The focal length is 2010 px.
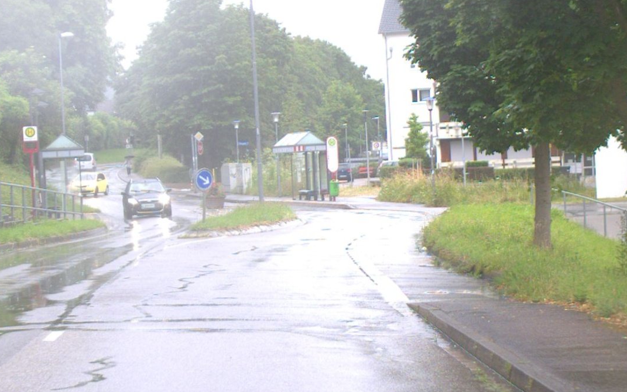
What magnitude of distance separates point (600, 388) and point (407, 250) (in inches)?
909

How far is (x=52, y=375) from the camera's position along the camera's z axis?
14.1m

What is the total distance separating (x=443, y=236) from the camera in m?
38.8

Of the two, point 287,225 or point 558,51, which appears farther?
point 287,225

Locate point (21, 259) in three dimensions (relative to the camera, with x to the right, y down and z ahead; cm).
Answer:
(-632, 137, 4327)

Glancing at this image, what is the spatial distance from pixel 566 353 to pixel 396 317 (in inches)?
217

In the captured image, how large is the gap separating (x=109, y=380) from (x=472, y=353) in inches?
152

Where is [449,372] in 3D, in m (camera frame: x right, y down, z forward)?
(1.02, 1.31, 15.04)

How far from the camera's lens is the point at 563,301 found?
21.0 meters

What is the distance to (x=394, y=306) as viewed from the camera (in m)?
22.1

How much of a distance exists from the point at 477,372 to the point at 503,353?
1.64 ft

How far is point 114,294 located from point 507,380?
30.3 ft

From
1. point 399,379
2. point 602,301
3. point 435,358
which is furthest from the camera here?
point 602,301

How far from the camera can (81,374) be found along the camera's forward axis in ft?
46.2

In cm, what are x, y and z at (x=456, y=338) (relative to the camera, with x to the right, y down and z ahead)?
(125, 124, 1768)

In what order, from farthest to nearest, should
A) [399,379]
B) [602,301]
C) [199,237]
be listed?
1. [199,237]
2. [602,301]
3. [399,379]

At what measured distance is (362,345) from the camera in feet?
55.4

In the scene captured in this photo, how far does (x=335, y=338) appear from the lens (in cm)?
1751

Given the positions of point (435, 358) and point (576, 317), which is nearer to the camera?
point (435, 358)

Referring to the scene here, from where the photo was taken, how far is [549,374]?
44.9ft

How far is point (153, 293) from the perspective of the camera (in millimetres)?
23363

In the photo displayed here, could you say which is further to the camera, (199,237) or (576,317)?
(199,237)

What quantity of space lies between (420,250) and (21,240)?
11.1 m
